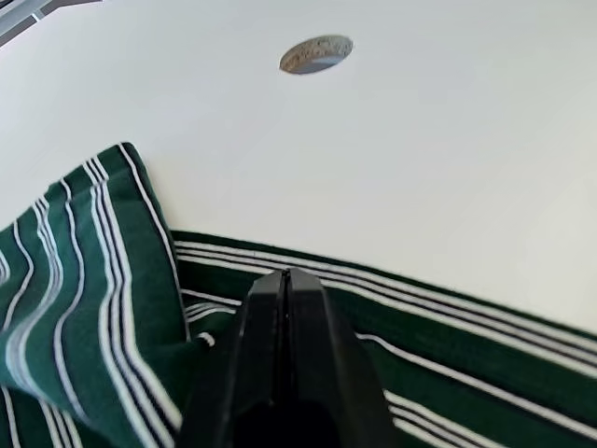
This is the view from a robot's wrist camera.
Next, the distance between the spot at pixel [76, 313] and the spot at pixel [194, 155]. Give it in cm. 11.5 centimetres.
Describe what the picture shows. A dark green fabric with white stripes lies partly bunched up on a white surface that has a round hole in it, with a dark gripper at the bottom edge.
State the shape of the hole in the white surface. The hole is round, appearing as an oval from this angle.
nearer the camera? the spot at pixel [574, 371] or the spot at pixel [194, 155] The spot at pixel [574, 371].
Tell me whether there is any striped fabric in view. Yes, there is striped fabric in view.
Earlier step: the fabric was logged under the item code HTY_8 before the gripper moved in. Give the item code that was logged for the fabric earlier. HTY_8
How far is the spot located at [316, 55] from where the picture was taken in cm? 21.2 centimetres.
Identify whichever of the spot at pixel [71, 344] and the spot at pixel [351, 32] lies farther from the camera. The spot at pixel [351, 32].
